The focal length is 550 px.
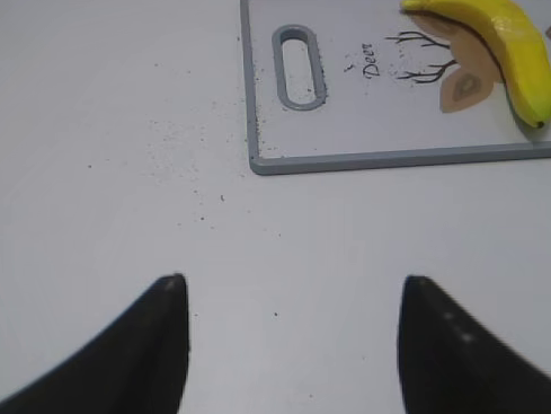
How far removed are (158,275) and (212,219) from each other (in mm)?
54

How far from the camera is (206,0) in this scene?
1.769 ft

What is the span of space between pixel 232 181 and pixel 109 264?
0.341ft

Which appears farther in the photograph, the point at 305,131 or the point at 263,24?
the point at 263,24

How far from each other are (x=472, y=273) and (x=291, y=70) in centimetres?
22.6

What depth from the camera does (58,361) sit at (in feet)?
1.117

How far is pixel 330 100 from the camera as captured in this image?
17.59 inches

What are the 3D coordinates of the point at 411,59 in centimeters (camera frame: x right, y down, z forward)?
(11.8, -12.8, 47.0)

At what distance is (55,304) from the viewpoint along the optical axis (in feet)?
1.186

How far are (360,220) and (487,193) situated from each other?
0.312ft

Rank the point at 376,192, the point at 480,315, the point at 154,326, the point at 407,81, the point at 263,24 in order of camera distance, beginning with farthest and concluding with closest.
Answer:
1. the point at 263,24
2. the point at 407,81
3. the point at 376,192
4. the point at 480,315
5. the point at 154,326

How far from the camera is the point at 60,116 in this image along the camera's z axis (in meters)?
0.456

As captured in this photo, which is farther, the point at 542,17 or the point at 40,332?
the point at 542,17

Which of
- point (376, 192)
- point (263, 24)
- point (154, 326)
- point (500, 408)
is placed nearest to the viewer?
point (500, 408)

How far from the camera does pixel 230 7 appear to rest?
0.532 m

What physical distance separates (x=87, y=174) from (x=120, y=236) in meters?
0.065

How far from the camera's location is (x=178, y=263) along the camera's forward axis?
0.374 m

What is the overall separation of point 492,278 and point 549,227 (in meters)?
0.060

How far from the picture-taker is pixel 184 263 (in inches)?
14.73

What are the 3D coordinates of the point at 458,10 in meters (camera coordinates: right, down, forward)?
(0.160, -0.172, 0.476)

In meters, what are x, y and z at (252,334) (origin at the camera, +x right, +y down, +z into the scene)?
(-0.014, 0.077, 0.344)

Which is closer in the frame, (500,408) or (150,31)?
(500,408)

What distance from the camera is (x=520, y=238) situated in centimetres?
37.4
